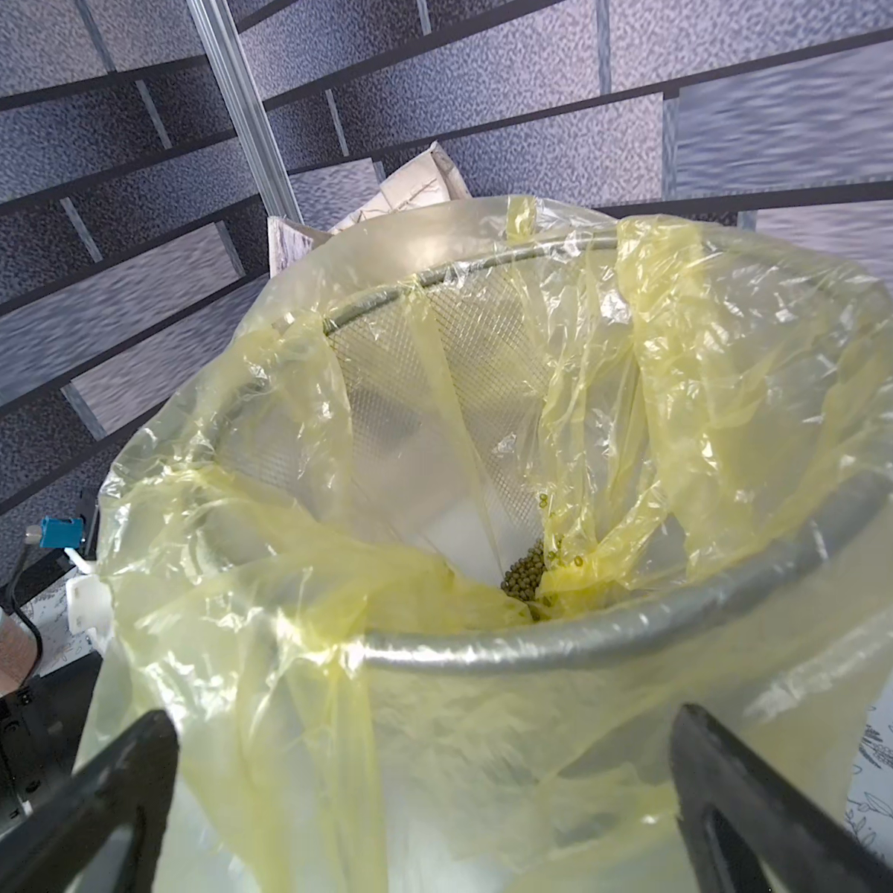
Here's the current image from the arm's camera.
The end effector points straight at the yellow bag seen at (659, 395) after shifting 112 millimeters right and 5 millimeters up.
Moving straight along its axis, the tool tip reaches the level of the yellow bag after 159 millimeters.
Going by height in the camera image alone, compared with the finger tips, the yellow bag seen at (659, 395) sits higher.
